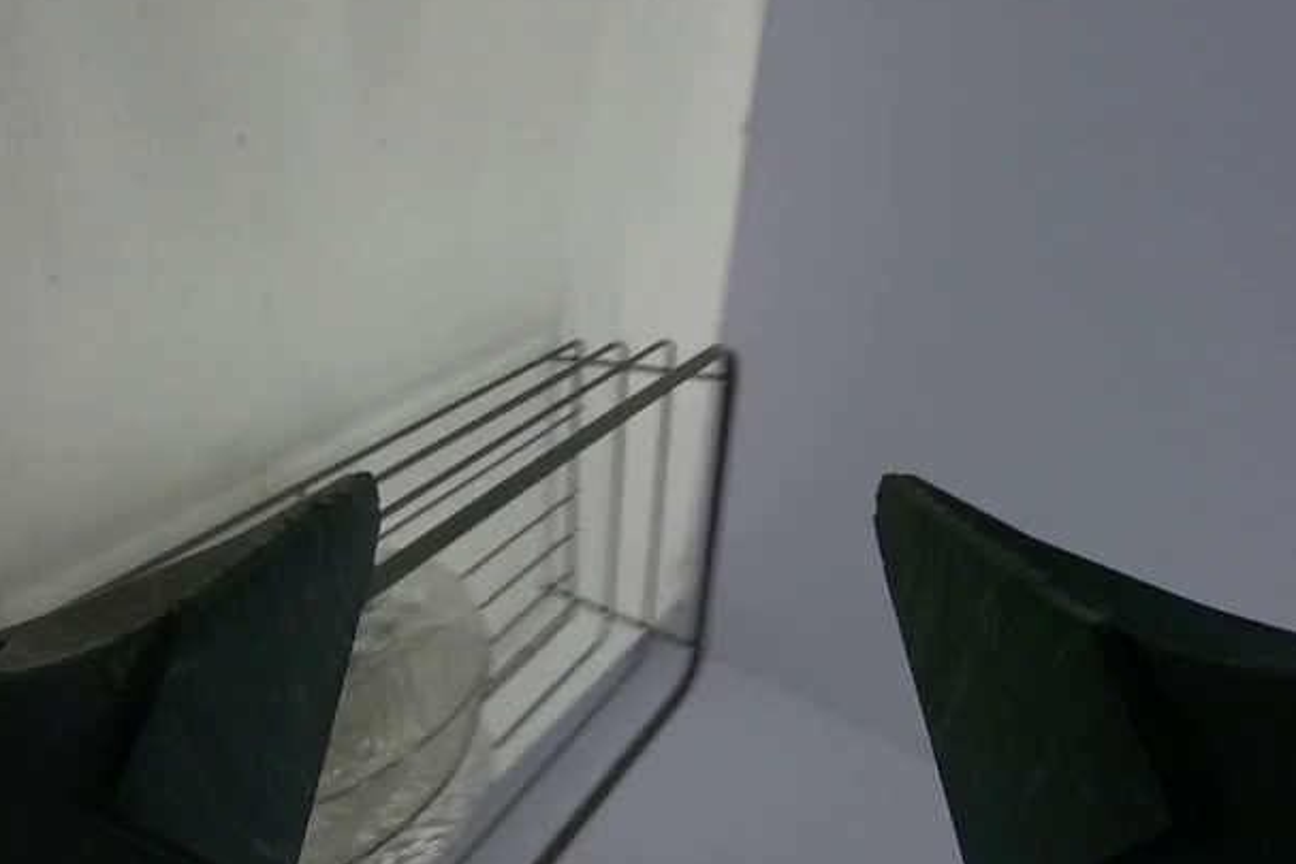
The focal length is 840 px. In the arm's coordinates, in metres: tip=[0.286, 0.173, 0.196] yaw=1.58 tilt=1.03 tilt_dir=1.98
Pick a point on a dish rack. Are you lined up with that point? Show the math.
Dish rack: at (547, 536)
Where the gripper would land if lowered straight down: (27, 262)
Offset right in the picture ≈ 0.231 m
Offset up in the picture ≈ -0.268 m
Picture right, in the arm's axes = (cos(yaw), sin(yaw)) = (cos(1.58), sin(1.58)) = (-0.009, 1.000)
Picture up, in the arm's axes = (-sin(yaw), cos(yaw)) = (-1.000, -0.009)
Move = offset right × picture right + offset up × picture up = 0.231 × (-0.009, 1.000) + (-0.268) × (-1.000, -0.009) = (0.266, 0.233) m
Goal = tip + move = (0.286, 0.173) + (0.266, 0.233) = (0.552, 0.406) m
Length of the move = √(0.266² + 0.233²) = 0.354 m
Lined up (within 0.02 m)? 0.354 ≥ 0.02, so no
